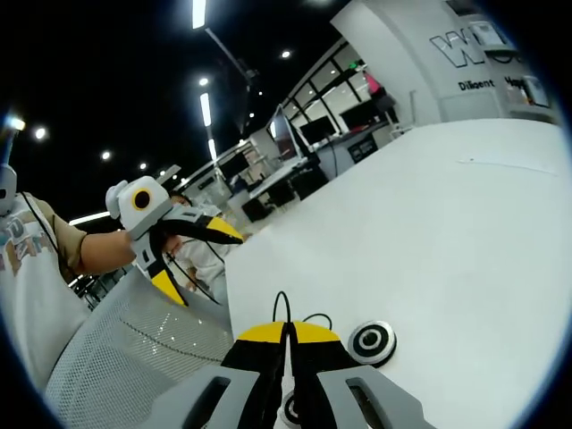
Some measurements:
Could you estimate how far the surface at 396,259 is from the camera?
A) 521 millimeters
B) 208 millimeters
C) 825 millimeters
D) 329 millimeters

B

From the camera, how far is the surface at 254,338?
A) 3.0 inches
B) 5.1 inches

A

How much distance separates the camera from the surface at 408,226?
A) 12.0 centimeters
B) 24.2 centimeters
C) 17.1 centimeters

B

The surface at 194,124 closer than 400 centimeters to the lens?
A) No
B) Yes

B

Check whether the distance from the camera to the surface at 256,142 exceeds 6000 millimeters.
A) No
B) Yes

A

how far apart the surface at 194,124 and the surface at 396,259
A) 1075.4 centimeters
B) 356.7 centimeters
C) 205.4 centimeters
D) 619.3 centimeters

B

